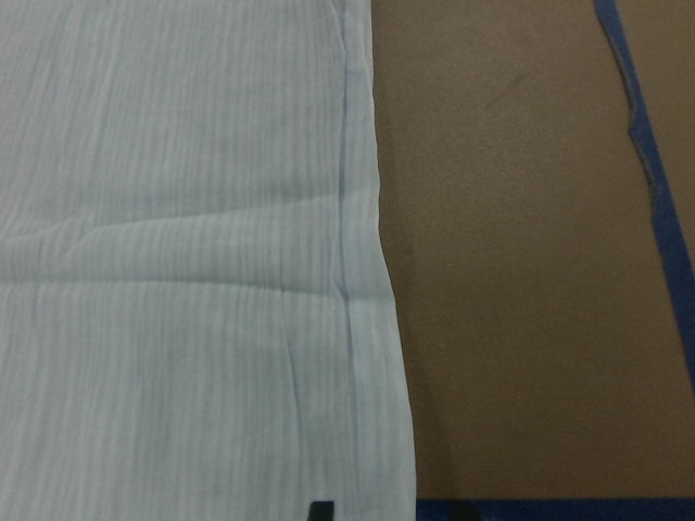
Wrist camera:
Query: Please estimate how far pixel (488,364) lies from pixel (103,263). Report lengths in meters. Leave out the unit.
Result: 0.159
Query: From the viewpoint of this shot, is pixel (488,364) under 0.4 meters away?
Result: yes
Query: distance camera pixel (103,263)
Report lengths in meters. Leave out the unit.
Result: 0.209
